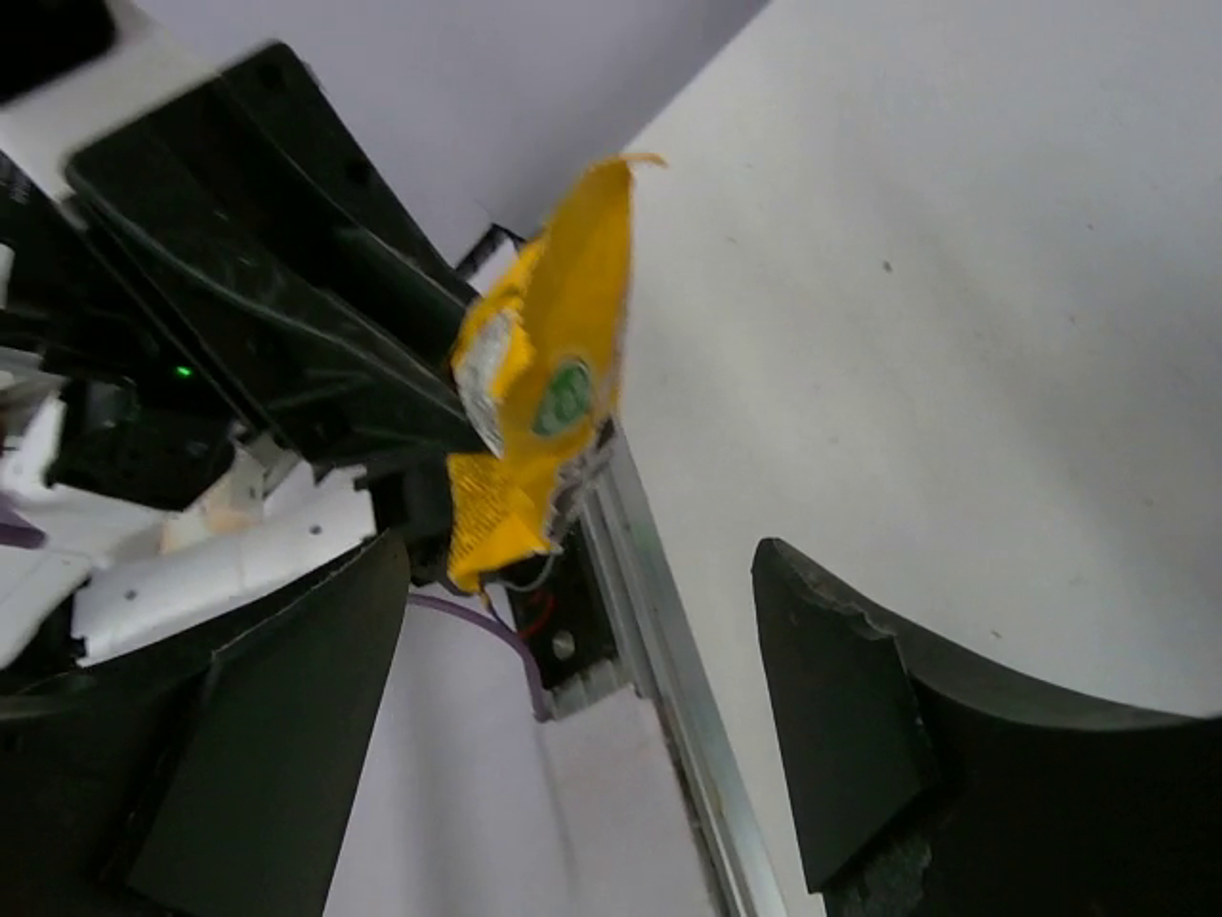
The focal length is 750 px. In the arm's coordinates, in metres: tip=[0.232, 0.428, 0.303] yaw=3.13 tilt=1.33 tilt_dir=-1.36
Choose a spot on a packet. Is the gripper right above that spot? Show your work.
Packet: pixel (541, 392)
Spot straight below the gripper: (987, 667)
Gap right in the image ≈ -0.007 m
Gap up in the image ≈ 0.036 m
Image right, in the arm's axes = (cos(yaw), sin(yaw)) = (cos(3.13), sin(3.13)) = (-1.000, 0.012)
Image up, in the arm's axes = (-sin(yaw), cos(yaw)) = (-0.012, -1.000)
Move = gap right × image right + gap up × image up = -0.007 × (-1.000, 0.012) + 0.036 × (-0.012, -1.000) = (0.007, -0.036) m
Goal = tip + move = (0.232, 0.428) + (0.007, -0.036) = (0.239, 0.392) m
Length of the move = √(0.007² + (-0.036)²) = 0.037 m
Lined up (within 0.02 m)? 0.037 ≥ 0.02, so no
